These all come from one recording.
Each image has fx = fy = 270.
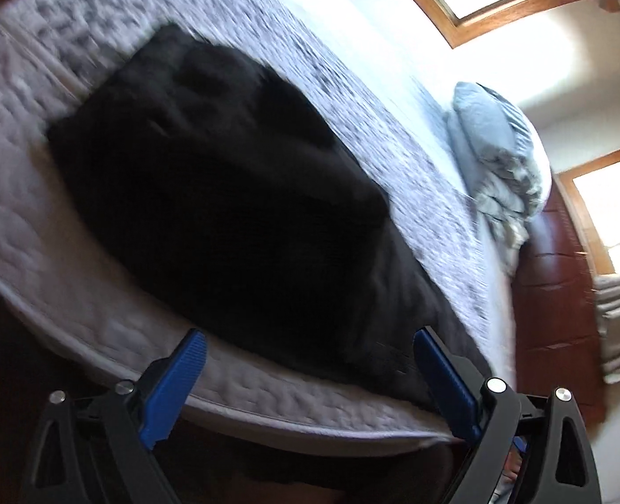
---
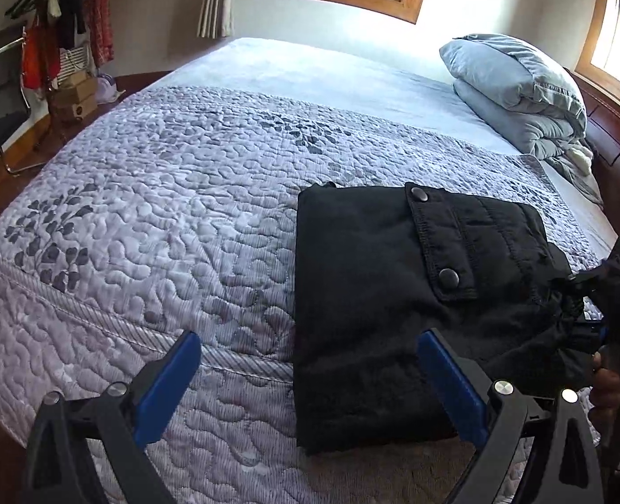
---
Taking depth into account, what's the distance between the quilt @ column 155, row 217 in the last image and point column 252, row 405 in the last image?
21.5 cm
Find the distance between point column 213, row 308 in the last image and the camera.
21.4 cm
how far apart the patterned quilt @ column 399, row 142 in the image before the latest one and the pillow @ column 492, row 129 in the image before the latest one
75.3 cm
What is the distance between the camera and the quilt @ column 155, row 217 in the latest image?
26.2 cm
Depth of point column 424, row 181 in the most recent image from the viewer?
43.0 cm
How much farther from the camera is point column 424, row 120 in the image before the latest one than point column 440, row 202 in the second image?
72.3 cm
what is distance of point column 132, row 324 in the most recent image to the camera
19.0 cm
